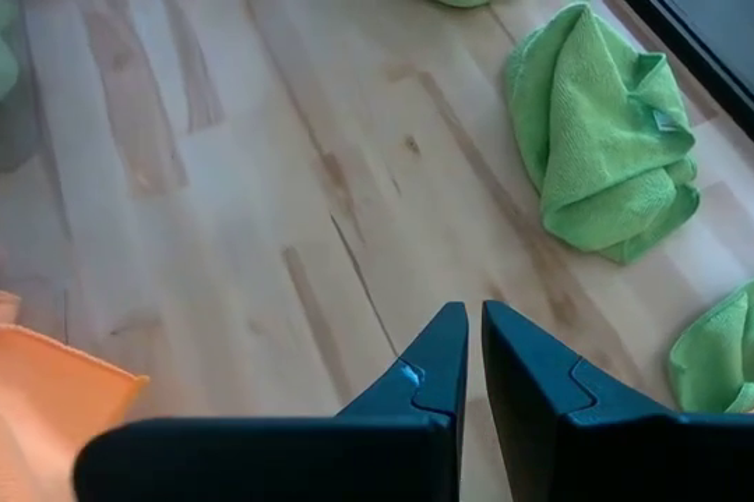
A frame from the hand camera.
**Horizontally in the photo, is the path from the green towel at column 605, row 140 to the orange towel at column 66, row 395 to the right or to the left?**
left

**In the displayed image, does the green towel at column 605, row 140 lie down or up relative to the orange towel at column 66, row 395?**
up

